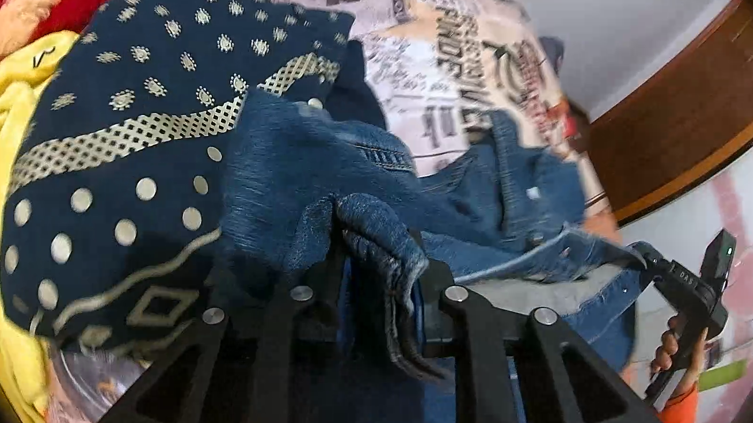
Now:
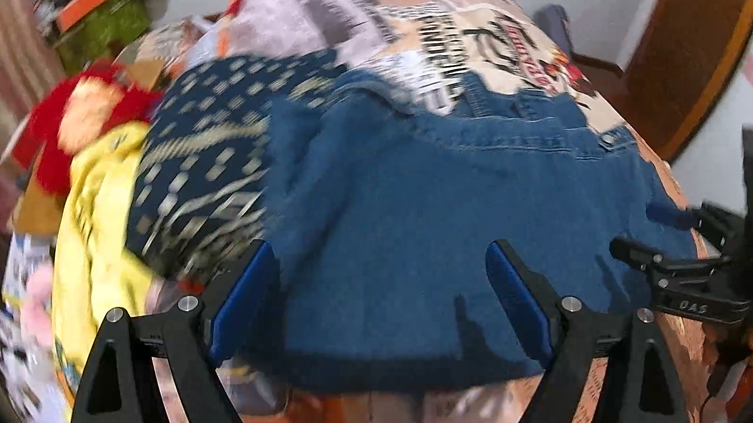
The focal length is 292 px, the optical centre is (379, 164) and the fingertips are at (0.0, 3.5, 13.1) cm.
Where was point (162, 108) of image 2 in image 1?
[84, 38]
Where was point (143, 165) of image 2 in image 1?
[13, 181]
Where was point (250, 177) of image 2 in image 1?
[181, 253]
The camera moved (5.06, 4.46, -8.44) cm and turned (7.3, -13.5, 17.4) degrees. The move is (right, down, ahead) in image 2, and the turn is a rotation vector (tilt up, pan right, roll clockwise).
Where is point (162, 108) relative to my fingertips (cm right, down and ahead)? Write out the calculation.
Match in image 1: (84, 38)
Lens distortion: too large to triangulate
Depth by eye ≈ 20.0 cm
Right of the camera ≈ -19.1 cm
Down from the camera ≈ -4.9 cm
From the fingertips = (right, down, depth) - fingertips = (-19.1, -4.9, 20.0) - (0.0, 3.5, 13.1) = (-19.1, -8.4, 6.9) cm
Is that point where the fingertips would close? no
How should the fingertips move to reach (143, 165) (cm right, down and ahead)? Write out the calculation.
Match in image 1: (13, 181)
Lens distortion: too large to triangulate
Depth by eye ≈ 14.5 cm
Right of the camera ≈ -15.5 cm
Down from the camera ≈ 0.1 cm
From the fingertips = (right, down, depth) - fingertips = (-15.5, 0.1, 14.5) - (0.0, 3.5, 13.1) = (-15.5, -3.4, 1.4) cm
Is that point where the fingertips would close? no
